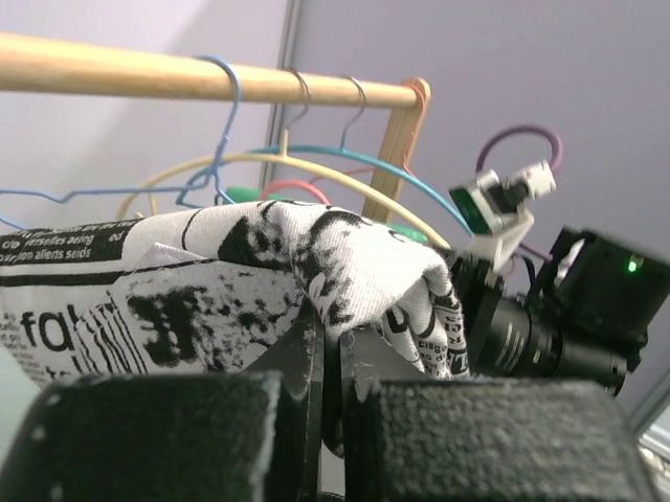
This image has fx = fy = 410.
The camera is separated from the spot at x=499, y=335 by 25.3cm.
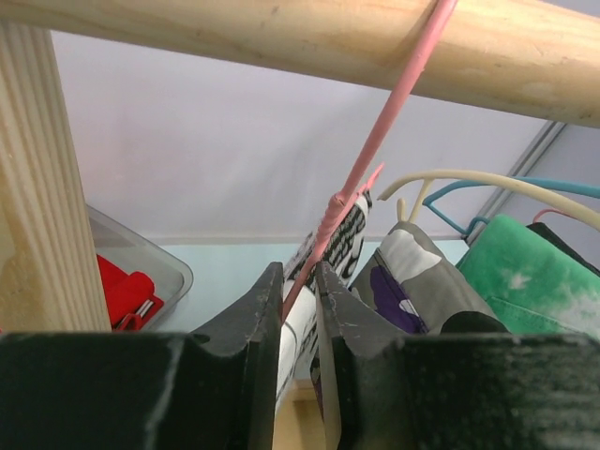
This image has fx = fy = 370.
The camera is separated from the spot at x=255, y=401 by 7.0cm.
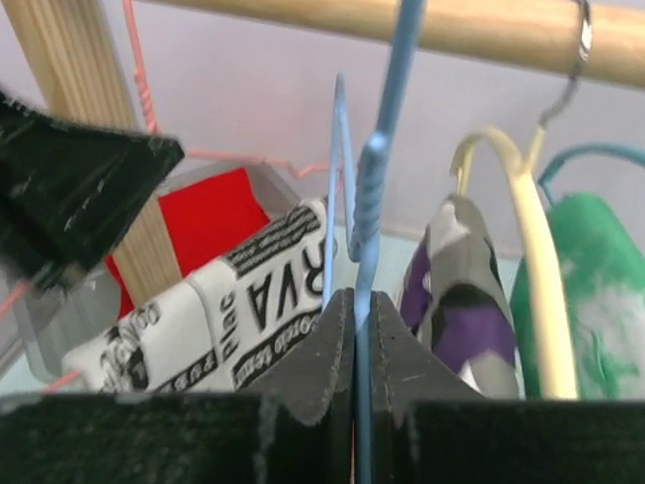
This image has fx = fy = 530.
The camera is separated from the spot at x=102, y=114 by 32.6cm.
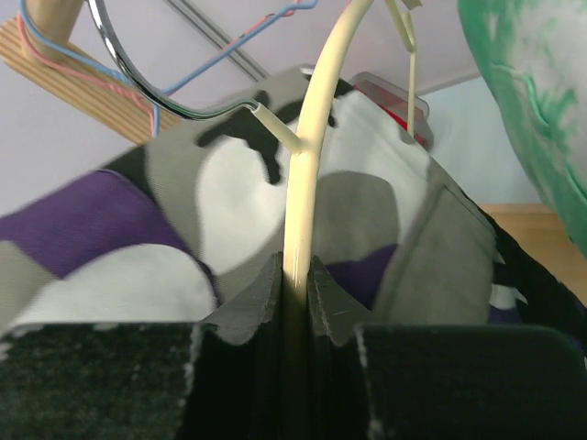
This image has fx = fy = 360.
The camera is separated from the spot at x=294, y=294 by 11.7cm.
